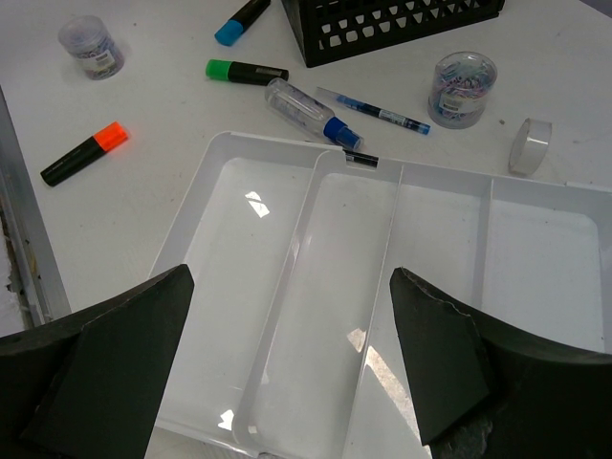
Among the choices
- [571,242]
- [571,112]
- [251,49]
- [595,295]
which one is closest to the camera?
[595,295]

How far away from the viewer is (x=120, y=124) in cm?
46.6

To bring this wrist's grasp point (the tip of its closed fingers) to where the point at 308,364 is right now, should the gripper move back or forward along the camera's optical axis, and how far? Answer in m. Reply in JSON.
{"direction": "forward", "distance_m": 0.162}

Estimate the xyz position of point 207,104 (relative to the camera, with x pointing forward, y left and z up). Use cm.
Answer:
(46.5, 12.3, 16.2)

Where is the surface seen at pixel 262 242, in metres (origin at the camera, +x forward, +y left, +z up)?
(0.367, 0.043, -0.007)

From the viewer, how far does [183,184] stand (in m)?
0.41

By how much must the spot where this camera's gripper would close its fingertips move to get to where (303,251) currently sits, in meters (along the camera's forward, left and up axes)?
(0.208, -0.004, 0.002)

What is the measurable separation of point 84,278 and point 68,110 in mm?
255

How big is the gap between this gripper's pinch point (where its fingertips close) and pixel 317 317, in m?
0.19

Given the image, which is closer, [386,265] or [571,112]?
[386,265]

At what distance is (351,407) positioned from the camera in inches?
11.54

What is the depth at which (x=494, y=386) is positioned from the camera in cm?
7.0

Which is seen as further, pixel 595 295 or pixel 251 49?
pixel 251 49

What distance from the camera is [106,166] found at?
17.24 inches

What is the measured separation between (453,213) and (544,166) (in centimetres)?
11.1

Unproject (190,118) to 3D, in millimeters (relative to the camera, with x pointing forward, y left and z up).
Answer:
(458, 142, 144)

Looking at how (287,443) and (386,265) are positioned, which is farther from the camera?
(386,265)

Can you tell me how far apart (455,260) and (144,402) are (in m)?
0.29

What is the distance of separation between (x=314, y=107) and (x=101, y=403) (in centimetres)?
37.4

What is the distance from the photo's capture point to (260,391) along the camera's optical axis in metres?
0.31

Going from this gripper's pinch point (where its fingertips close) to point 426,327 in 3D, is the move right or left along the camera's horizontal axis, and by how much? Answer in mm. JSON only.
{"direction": "right", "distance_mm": 41}

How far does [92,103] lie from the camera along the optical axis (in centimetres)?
49.0

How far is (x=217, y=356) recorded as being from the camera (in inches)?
12.72

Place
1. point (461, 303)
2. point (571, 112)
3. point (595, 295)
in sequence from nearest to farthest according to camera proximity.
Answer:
1. point (461, 303)
2. point (595, 295)
3. point (571, 112)

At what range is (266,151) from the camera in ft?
1.29

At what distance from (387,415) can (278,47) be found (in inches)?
17.91

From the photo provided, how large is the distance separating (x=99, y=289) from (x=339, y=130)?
0.29m
